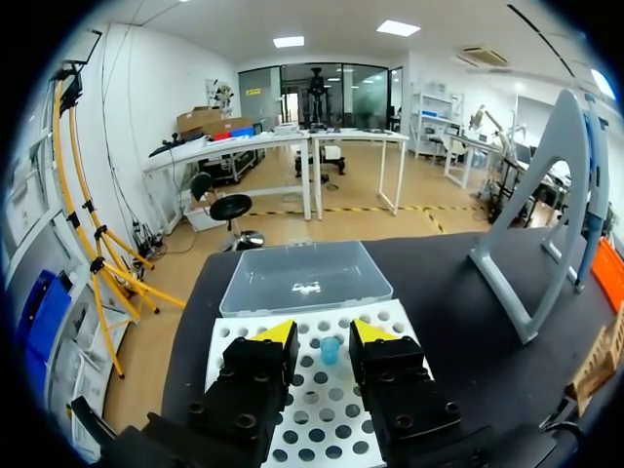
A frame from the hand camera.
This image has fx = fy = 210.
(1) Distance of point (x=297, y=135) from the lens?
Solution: 134.3 centimetres.
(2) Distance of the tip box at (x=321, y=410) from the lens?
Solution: 7.9 centimetres.
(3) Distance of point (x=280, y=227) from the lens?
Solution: 176.3 centimetres.
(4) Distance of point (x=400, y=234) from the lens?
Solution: 163.0 centimetres.
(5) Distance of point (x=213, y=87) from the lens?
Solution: 263.2 centimetres.
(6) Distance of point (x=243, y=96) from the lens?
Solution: 417.0 centimetres.
